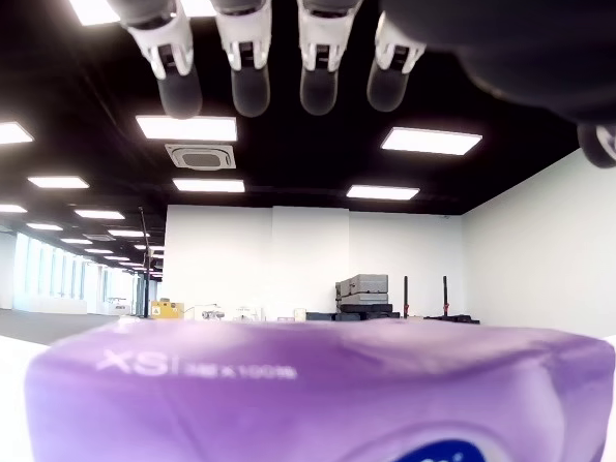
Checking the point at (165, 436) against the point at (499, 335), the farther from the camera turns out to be the point at (499, 335).
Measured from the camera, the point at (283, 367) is 0.063 m away.
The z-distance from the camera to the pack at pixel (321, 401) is 0.059 m.
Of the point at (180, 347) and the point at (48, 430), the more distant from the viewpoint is the point at (180, 347).
